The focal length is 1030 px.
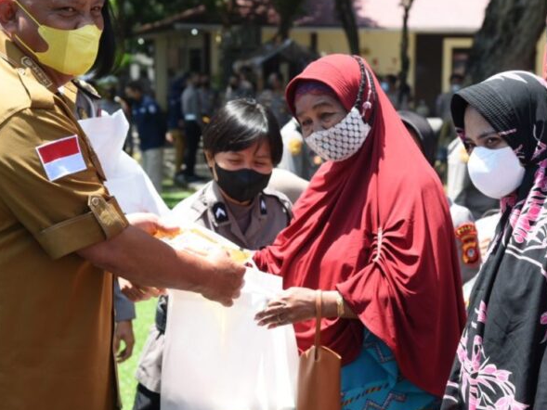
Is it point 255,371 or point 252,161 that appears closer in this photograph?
point 255,371

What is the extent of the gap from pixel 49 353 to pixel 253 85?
20.9m

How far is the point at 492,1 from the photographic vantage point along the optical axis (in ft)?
40.3

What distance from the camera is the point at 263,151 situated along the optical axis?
157 inches

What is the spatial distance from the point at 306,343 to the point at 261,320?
0.89 feet

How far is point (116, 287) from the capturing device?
413 centimetres

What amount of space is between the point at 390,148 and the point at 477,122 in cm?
45

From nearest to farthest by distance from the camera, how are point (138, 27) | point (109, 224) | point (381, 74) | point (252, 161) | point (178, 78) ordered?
point (109, 224) → point (252, 161) → point (178, 78) → point (381, 74) → point (138, 27)

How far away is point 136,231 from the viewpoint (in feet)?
9.15

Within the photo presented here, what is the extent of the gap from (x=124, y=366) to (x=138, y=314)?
154 centimetres

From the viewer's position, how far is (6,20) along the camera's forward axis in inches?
112

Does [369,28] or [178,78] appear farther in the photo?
[369,28]

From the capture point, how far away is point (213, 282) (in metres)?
3.04

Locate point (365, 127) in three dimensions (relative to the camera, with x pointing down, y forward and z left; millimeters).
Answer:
(-248, 3293, -294)

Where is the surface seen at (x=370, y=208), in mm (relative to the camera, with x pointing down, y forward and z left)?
(10, 3195, -300)

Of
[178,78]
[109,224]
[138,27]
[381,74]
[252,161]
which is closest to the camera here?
[109,224]

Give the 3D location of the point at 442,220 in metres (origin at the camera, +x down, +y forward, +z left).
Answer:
(0.05, 3.16, -0.52)

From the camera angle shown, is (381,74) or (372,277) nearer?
(372,277)

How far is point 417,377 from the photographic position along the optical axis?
315 centimetres

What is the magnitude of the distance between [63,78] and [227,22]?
2822 cm

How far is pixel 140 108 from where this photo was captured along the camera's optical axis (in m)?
16.3

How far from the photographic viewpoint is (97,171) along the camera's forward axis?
280cm

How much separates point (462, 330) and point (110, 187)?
1.31 meters
